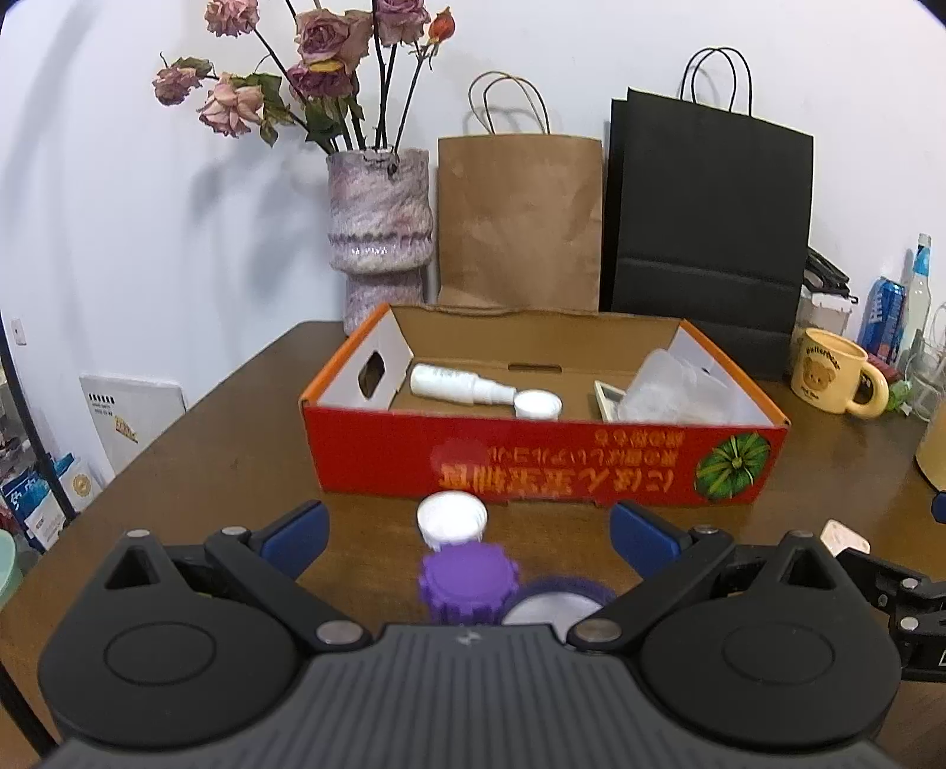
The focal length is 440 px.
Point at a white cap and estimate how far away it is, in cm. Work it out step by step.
Pixel: (448, 516)
Edges: (418, 526), (485, 510)
Size in pixels = √((485 − 418)² + (526 − 510)²) = 69 px
Physical size ≈ 4.2 cm
Depth = focal length × physical size ÷ size in pixels = 440 × 4.2 ÷ 69 = 26.8 cm
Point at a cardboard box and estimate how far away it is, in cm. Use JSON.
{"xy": [376, 439], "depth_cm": 26.9}
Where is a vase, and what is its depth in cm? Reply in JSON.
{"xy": [379, 193], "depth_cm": 45.1}
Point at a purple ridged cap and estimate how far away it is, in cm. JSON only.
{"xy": [467, 583], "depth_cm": 21.0}
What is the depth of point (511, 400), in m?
0.40
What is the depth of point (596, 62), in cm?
44.4
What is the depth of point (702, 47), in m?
0.40
